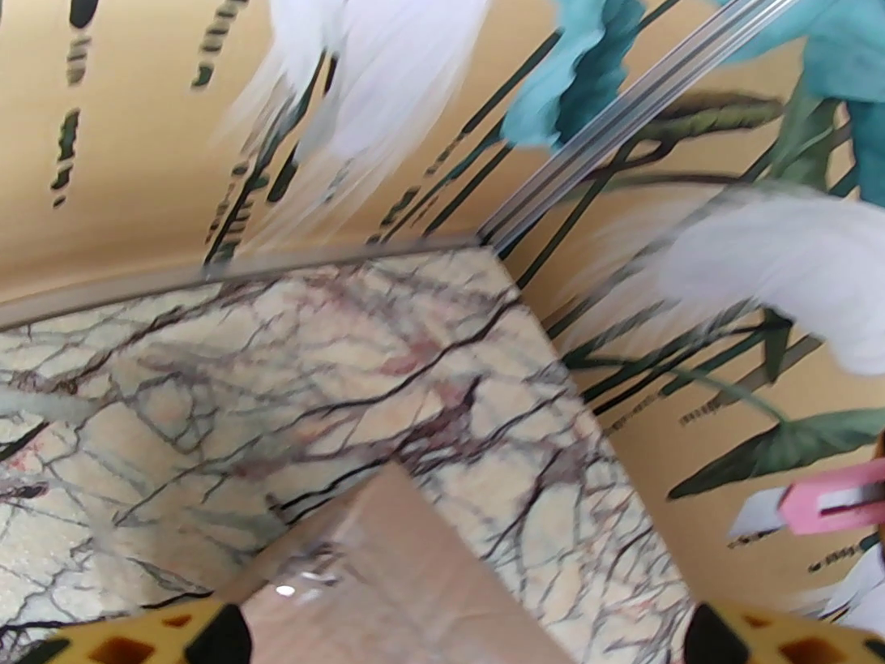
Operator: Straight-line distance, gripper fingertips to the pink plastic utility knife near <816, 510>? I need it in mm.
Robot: About 155 millimetres
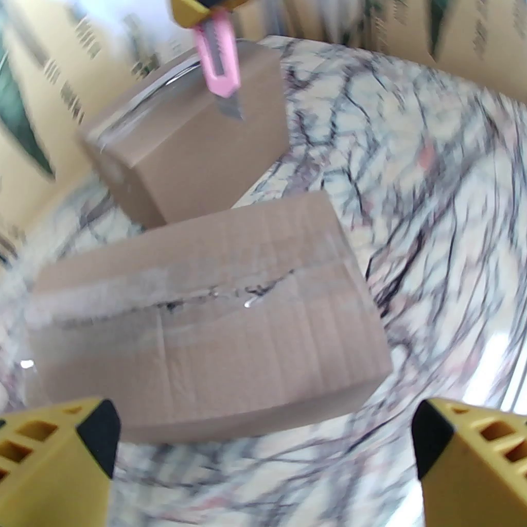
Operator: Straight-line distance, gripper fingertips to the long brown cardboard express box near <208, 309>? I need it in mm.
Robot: About 99 millimetres
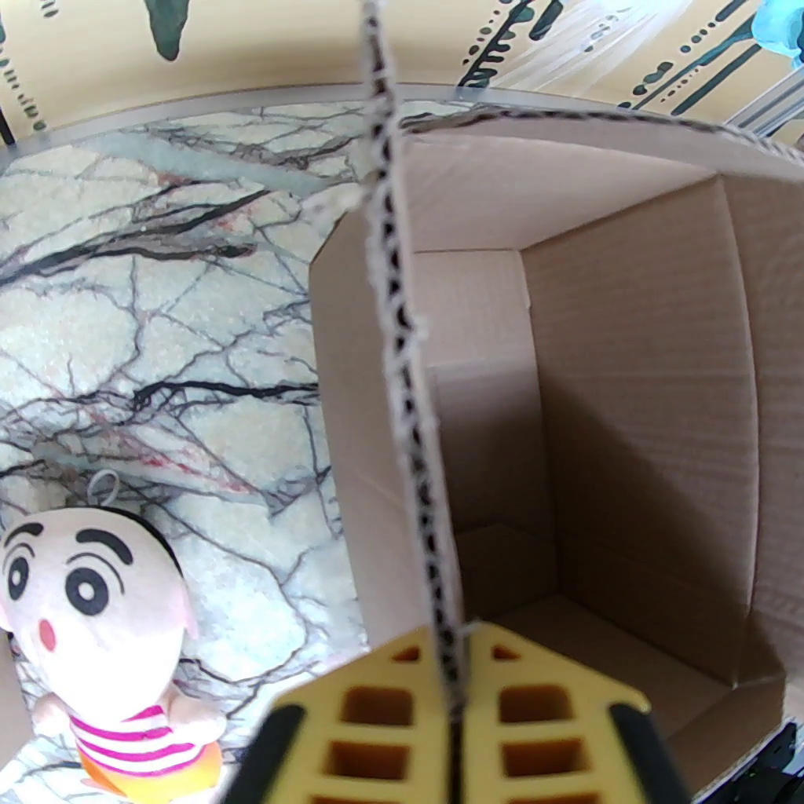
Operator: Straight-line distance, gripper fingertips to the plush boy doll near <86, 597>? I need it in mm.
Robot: About 168 millimetres
